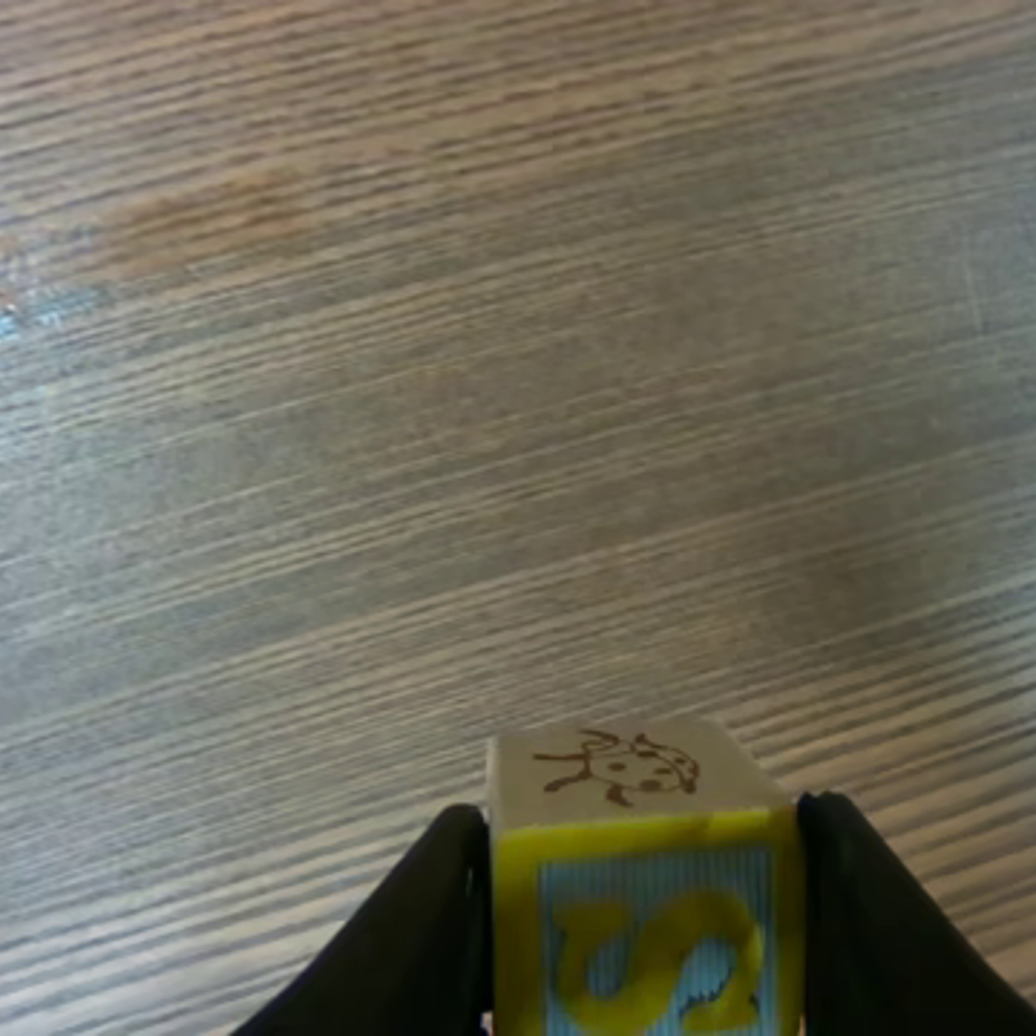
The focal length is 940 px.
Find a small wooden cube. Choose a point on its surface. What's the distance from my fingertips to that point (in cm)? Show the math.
Where the fingertips would meet: pixel (640, 851), depth ≈ 9.5 cm
Small wooden cube: pixel (648, 859), depth ≈ 8.2 cm
Forward = object depth - fingertip depth = 8.2 - 9.5 = -1.3 cm
Right of the fingertips ≈ 0.1 cm
Down from the fingertips ≈ -0.4 cm
Distance = sqrt(forward^2 + right^2 + down^2) = sqrt((-1.3)^2 + 0.1^2 + (-0.4)^2) = 1.4 cm
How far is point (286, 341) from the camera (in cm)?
18.8
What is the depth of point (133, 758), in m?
0.202
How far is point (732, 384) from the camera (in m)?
0.205
